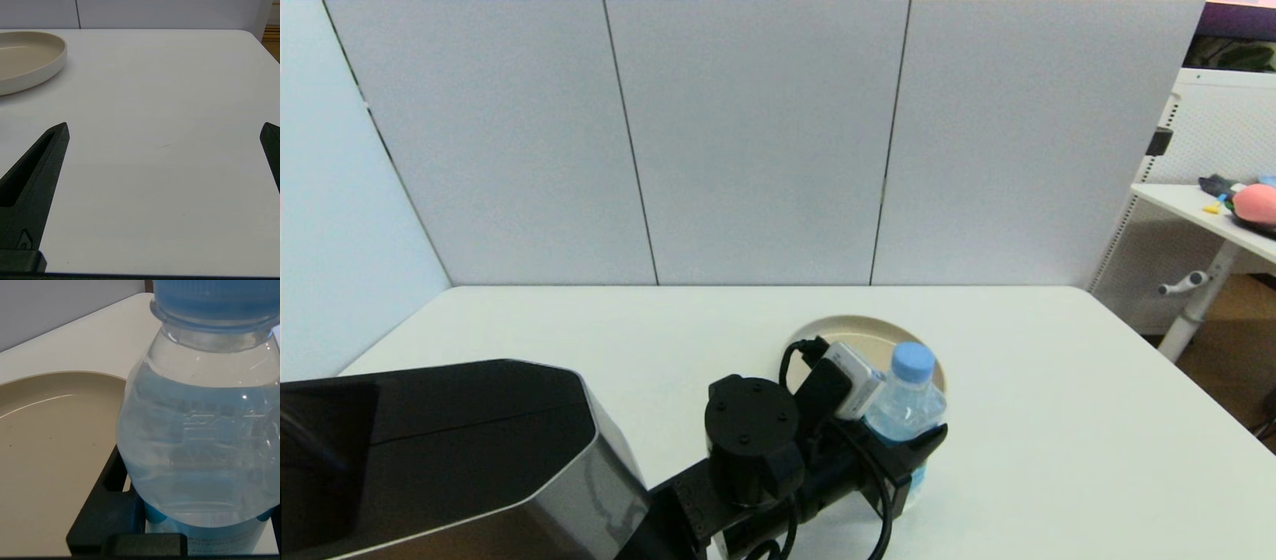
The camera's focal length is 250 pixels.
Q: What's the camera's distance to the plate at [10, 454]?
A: 24.7 centimetres
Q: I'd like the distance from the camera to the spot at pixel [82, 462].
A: 23.1 centimetres
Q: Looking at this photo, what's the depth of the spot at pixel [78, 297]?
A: 49.4 centimetres
